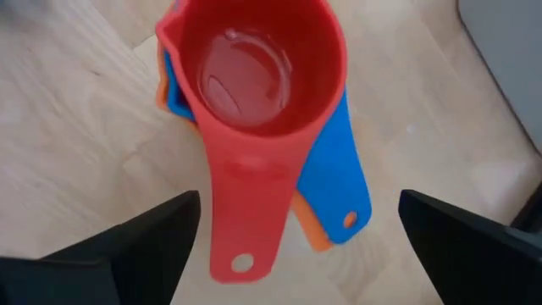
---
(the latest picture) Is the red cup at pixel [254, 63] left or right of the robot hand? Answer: Left.
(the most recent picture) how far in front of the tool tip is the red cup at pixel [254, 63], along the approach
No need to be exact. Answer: 4 centimetres.
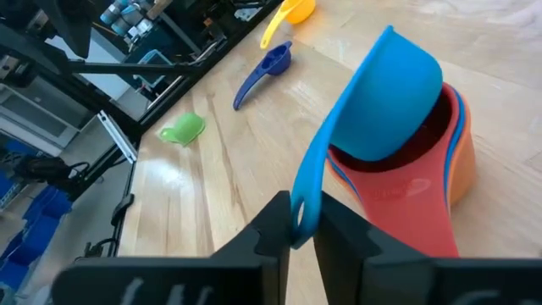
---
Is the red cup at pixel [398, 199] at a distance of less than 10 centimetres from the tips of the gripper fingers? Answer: Yes.
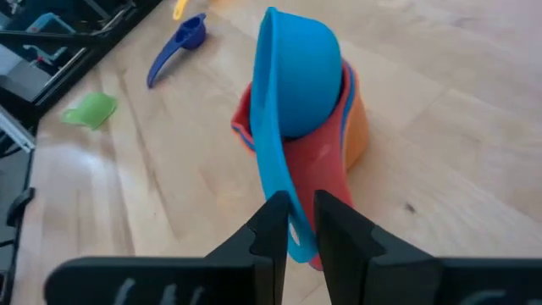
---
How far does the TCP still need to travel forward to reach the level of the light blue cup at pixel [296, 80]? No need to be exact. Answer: 4 centimetres.
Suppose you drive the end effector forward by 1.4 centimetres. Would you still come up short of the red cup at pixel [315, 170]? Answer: Yes.
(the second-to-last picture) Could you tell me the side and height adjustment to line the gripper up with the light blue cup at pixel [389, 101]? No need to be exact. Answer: 4 centimetres to the right, 4 centimetres up.
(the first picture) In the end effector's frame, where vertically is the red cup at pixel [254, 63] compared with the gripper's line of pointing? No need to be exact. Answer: 5 centimetres up.
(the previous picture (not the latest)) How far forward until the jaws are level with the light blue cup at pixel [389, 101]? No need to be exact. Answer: 2 centimetres.
